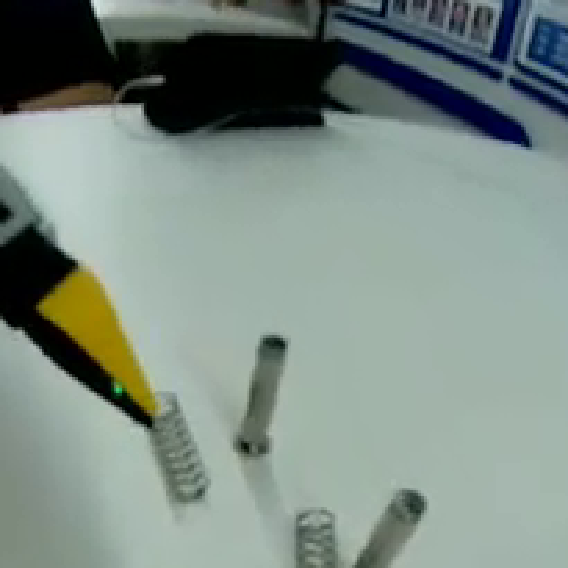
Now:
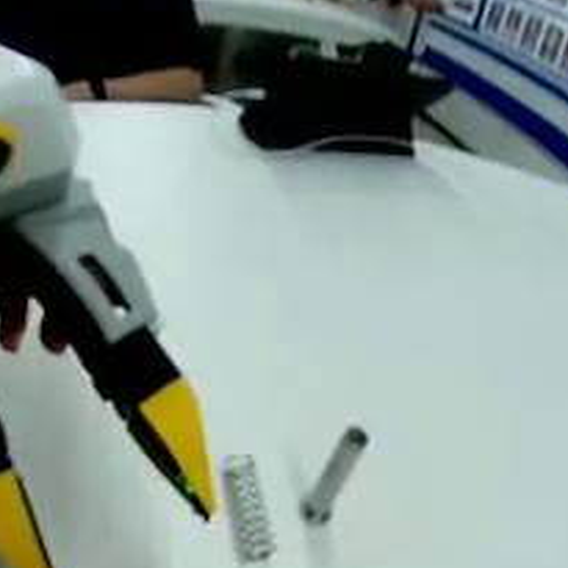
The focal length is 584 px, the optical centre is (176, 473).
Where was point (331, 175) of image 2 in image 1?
[240, 149]
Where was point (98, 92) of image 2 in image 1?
[7, 109]
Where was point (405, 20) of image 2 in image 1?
[311, 13]
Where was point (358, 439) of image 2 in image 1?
[276, 345]
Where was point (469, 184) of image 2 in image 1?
[380, 140]
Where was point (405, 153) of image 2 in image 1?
[315, 122]
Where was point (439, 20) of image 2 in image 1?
[345, 12]
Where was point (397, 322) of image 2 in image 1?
[319, 265]
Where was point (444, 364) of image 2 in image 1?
[373, 297]
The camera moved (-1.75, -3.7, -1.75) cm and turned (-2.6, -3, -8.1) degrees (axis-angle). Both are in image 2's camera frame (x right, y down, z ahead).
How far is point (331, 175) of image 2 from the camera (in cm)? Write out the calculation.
In image 1: (240, 149)
Lens distortion: too large to triangulate
Depth by eye ~ 52.4 cm
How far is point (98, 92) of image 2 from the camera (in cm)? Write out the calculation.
In image 1: (7, 109)
Lens distortion: too large to triangulate
Depth by eye ~ 89.6 cm
